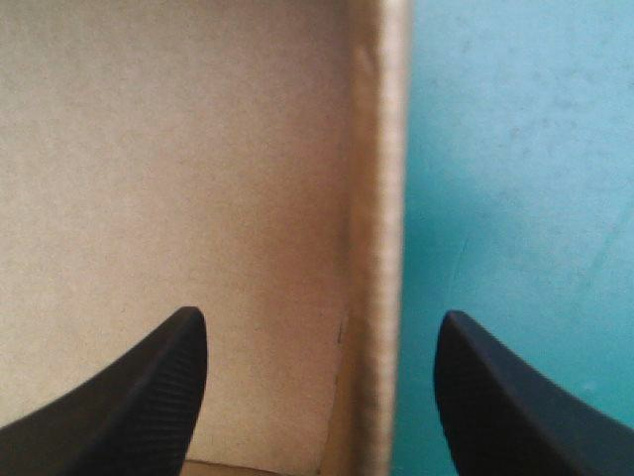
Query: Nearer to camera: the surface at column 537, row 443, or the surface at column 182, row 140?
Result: the surface at column 537, row 443
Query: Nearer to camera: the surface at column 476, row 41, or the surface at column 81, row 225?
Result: the surface at column 476, row 41
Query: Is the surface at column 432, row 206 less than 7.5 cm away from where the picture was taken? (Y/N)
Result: N
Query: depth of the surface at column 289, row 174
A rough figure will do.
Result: about 16 cm
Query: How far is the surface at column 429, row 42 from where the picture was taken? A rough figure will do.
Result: about 15 cm
